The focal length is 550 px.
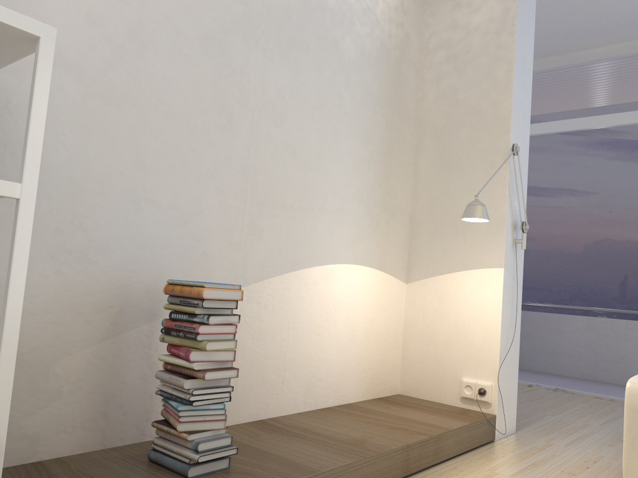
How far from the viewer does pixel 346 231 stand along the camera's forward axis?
11.2 feet

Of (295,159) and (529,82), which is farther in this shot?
(529,82)

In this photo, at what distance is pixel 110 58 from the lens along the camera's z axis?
7.27 feet

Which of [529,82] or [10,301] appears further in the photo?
[529,82]

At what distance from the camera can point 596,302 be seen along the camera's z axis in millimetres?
9875

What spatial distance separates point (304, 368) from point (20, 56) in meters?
2.10

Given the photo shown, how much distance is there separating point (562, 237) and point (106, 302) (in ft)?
30.8

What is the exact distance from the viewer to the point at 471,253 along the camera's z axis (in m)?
3.69

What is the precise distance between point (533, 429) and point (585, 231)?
23.4 ft

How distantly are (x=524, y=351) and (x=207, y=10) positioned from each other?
5.97 meters

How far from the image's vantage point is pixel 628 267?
9.94m

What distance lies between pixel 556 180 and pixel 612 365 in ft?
15.0

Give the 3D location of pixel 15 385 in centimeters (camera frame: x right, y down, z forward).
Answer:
(-107, 52, 195)

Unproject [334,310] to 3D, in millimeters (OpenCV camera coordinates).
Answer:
(96, 432, 3346)

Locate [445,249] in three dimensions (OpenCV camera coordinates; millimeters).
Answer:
(872, 71, 3819)

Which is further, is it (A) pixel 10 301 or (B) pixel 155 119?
(B) pixel 155 119

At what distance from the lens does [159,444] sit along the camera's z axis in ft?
6.84

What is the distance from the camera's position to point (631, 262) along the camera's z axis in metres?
9.94

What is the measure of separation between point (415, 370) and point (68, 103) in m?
2.79

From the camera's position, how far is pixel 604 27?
5329 mm

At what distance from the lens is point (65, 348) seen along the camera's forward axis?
2082 millimetres

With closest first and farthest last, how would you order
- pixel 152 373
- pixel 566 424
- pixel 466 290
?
1. pixel 152 373
2. pixel 466 290
3. pixel 566 424

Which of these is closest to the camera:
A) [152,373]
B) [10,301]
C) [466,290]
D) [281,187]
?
[10,301]
